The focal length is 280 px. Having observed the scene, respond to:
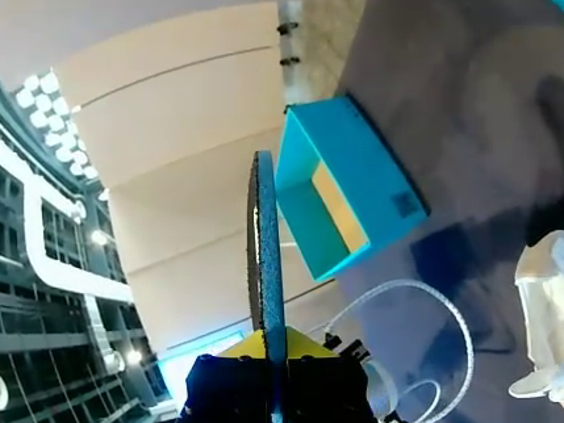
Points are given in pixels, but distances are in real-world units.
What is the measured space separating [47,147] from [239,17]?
15.454 ft

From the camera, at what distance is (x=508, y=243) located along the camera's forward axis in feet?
0.982

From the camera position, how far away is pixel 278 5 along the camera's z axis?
5.852ft

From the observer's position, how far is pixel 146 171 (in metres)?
2.181

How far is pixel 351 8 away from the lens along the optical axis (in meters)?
1.282

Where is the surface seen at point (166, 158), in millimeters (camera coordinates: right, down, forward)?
(-991, -468, 2214)

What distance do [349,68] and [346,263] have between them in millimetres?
394

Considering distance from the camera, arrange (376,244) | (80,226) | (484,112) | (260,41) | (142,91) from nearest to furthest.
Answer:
1. (484,112)
2. (376,244)
3. (142,91)
4. (260,41)
5. (80,226)

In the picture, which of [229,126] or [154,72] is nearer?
[154,72]

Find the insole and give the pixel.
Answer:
(263, 233)

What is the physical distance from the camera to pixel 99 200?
5506 mm

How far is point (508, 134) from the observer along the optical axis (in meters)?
0.254

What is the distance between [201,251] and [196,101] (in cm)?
119.1

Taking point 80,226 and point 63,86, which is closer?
point 63,86

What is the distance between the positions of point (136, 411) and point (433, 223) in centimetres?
724.9

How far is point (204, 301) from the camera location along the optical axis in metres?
1.936

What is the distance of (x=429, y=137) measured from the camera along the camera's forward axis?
0.390 metres

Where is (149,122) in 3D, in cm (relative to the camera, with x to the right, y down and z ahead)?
(-103.6, -71.1, 192.6)
